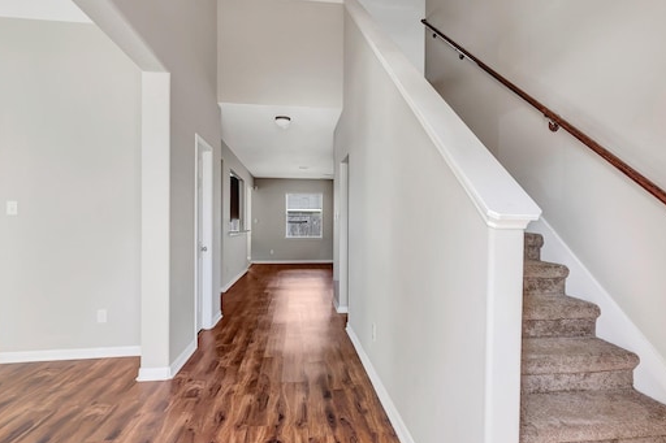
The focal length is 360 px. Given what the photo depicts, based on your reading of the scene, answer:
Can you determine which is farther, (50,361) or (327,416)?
(50,361)

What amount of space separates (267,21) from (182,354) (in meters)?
3.37

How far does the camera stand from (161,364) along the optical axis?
2644 millimetres

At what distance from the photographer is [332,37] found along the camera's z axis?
3.94m

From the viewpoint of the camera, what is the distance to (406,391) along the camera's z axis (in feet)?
5.85

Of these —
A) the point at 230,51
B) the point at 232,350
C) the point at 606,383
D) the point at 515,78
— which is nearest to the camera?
the point at 606,383

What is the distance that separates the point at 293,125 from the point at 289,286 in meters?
3.03

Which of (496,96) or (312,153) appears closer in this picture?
(496,96)

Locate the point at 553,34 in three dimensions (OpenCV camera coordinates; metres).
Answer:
(1.43, -1.21, 2.22)

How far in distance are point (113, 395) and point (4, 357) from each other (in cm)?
130

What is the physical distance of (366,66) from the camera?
277cm

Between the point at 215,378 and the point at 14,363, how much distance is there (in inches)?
66.7

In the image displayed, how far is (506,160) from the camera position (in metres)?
2.69

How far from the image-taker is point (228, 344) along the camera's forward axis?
337 centimetres

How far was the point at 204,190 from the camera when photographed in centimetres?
378

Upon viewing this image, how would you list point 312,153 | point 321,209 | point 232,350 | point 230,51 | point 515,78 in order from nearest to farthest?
point 515,78 < point 232,350 < point 230,51 < point 312,153 < point 321,209

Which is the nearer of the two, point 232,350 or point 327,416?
point 327,416

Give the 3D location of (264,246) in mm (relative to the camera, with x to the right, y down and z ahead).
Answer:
(-1846, 692, 10097)

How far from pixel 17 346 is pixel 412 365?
10.5 feet

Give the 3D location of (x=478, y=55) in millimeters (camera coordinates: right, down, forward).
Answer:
(1310, -1492, 3131)

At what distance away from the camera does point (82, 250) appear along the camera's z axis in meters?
3.10

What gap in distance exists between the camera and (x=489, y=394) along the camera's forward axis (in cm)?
101

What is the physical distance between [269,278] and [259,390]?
197 inches
